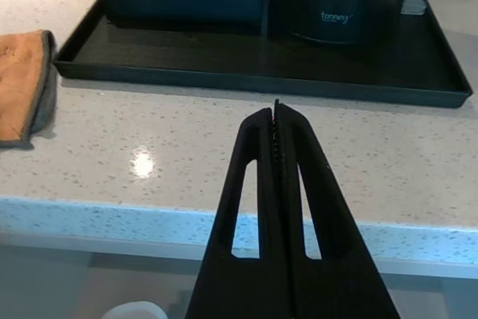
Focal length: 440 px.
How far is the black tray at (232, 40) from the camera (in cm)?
40.9
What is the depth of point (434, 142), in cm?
33.4
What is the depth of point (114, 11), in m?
0.449
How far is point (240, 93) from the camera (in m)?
0.370
